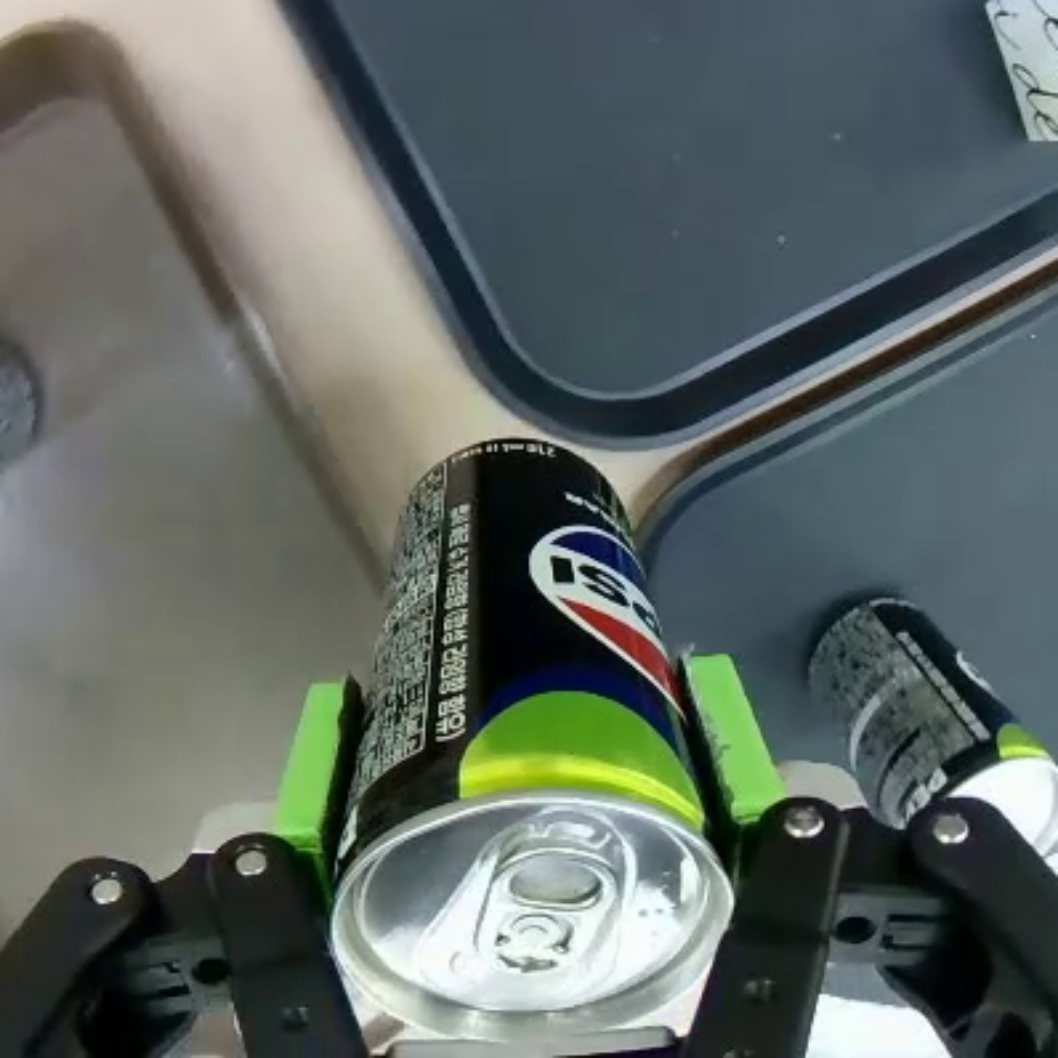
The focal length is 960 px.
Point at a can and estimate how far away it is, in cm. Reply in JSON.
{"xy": [527, 865], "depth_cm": 11.1}
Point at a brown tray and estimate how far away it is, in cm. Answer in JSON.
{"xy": [70, 673], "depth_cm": 34.0}
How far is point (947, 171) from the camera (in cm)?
28.7
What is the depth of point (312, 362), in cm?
30.9
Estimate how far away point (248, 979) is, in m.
0.088
